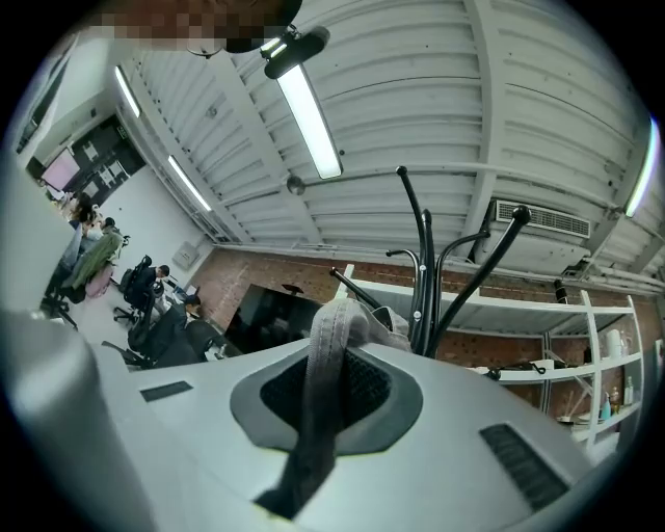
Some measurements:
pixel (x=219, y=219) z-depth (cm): 316
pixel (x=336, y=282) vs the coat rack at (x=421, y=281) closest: coat rack at (x=421, y=281)
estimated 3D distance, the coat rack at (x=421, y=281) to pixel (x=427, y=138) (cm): 139
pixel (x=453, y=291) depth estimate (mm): 1393
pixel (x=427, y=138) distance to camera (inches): 38
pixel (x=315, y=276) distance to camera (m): 2.11
